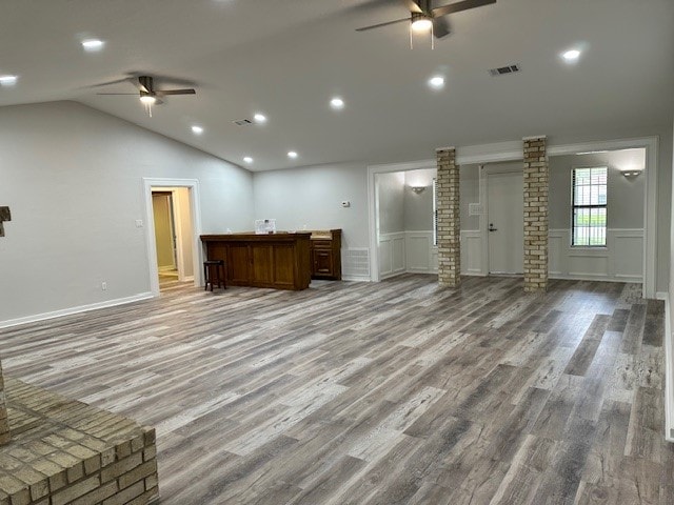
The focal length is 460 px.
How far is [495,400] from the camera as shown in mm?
3244

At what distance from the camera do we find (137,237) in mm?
7750

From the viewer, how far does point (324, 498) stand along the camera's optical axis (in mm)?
2195

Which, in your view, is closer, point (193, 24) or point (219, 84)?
point (193, 24)

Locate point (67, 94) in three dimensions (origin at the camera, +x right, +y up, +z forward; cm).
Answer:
(-351, 207, 603)

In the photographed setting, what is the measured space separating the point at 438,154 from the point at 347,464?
6.42 metres

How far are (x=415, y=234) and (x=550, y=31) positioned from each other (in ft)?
19.7

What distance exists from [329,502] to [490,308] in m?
4.52

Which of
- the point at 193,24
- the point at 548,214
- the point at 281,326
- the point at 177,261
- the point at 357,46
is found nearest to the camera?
the point at 193,24

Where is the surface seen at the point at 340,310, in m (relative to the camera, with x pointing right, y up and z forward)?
(0.05, -0.80, 6.34)

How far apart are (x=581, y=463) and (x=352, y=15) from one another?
3665mm

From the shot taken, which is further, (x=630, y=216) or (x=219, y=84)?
(x=630, y=216)

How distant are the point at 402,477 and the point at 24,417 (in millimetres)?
1930

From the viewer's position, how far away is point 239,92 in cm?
604

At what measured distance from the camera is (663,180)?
6.31 metres

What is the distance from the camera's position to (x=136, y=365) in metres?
4.29

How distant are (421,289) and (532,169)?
2.58 meters

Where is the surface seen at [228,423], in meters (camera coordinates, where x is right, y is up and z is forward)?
(-0.71, -1.12, 3.02)

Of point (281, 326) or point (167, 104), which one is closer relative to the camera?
point (281, 326)

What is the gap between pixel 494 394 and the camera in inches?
132

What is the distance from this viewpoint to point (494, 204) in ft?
29.8

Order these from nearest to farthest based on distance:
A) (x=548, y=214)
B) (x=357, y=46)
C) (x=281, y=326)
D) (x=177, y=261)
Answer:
(x=357, y=46) < (x=281, y=326) < (x=548, y=214) < (x=177, y=261)

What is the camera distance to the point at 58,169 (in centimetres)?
671
